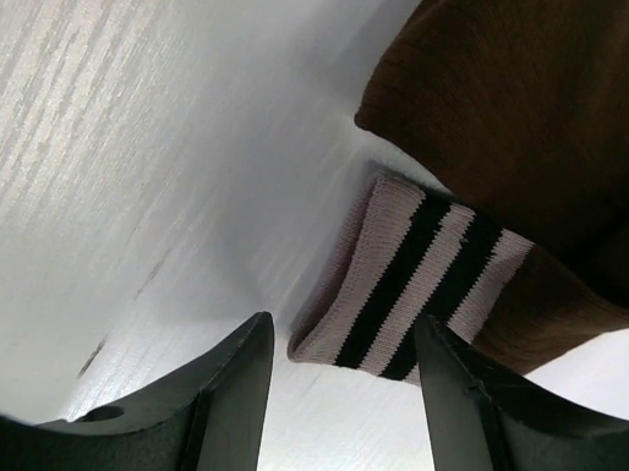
Side offset from my fingertips to the striped sock? (Unit: centimeters) Format: JSON Use signs: + is right.
Answer:
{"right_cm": 2.3}
Would a 4.4 cm advance of the TCP along its approach vector fall short of the striped sock? Format: JSON
Answer:
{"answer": false}
